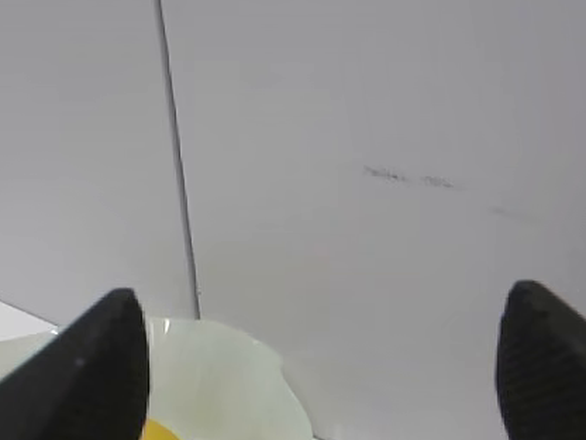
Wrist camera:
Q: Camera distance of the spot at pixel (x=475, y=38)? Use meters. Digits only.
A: 0.266
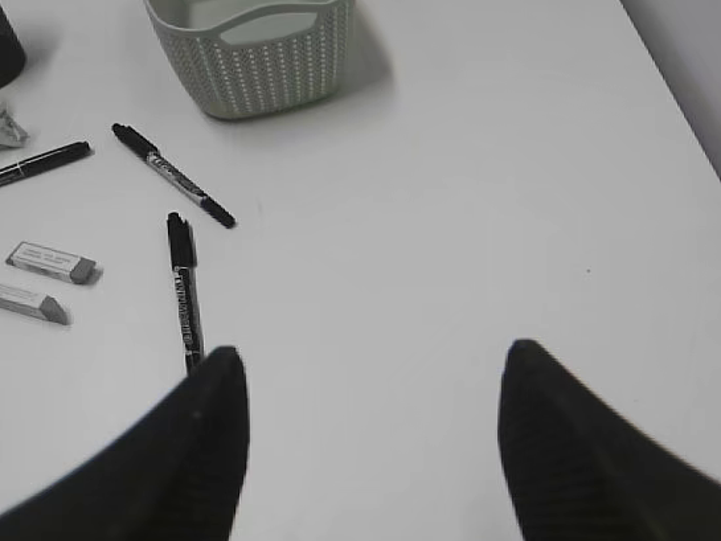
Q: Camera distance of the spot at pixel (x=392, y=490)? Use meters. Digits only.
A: 0.341
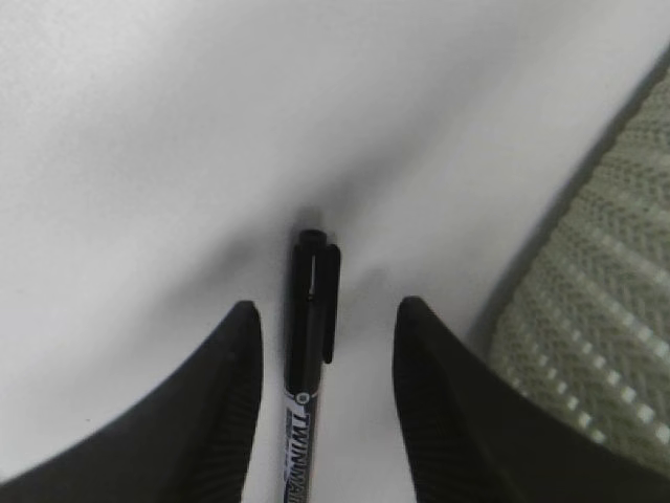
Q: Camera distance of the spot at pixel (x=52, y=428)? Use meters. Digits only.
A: 0.151
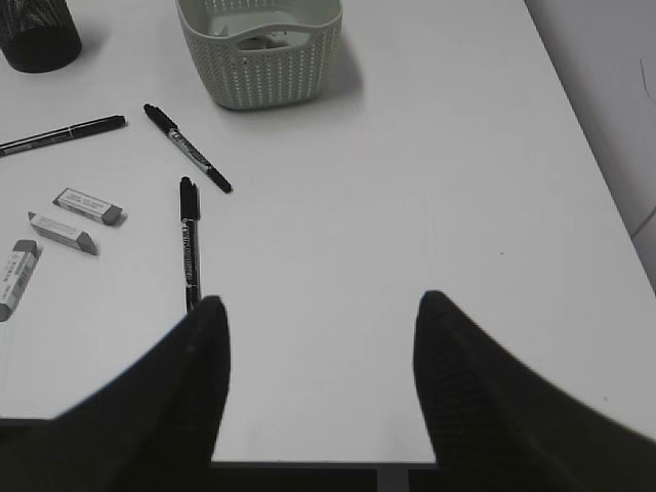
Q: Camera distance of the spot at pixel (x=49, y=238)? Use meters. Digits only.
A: 0.410
